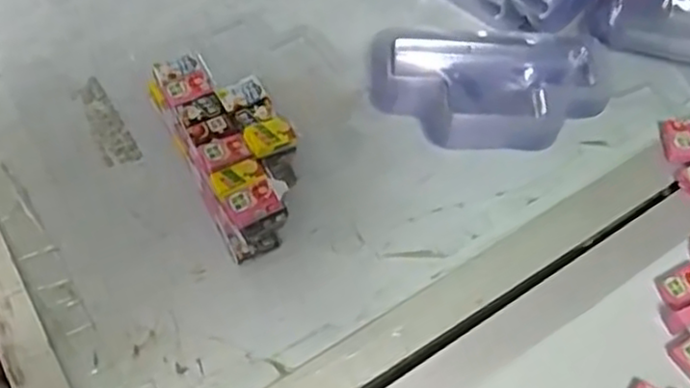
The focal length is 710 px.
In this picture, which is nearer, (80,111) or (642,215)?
(642,215)

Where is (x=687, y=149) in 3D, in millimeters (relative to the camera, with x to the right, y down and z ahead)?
(201, -26, 417)

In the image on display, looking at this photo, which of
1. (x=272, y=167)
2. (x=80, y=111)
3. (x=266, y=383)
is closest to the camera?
(x=266, y=383)

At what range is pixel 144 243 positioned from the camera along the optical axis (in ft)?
1.288

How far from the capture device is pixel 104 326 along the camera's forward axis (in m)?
0.369

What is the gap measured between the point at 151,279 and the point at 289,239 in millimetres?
76

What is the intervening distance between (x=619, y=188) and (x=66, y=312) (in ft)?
1.028

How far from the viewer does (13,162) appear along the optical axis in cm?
42.3

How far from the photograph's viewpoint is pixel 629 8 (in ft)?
1.528

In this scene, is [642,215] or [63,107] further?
[63,107]

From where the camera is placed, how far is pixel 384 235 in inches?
15.54

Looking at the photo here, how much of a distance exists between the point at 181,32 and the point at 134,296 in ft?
0.610

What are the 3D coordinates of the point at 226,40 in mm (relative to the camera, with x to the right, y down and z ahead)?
(-78, -101, 470)

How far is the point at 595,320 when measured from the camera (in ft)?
1.200

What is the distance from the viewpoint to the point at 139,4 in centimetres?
48.3

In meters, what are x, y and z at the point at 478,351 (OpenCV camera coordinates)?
(0.067, 0.079, 0.357)

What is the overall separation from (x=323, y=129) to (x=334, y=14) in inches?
3.70

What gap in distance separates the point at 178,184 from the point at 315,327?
4.59 inches

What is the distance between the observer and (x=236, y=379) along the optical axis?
353 mm

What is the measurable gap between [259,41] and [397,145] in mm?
121

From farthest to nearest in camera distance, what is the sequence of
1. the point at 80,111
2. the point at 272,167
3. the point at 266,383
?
1. the point at 80,111
2. the point at 272,167
3. the point at 266,383

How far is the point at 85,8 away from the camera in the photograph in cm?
48.5
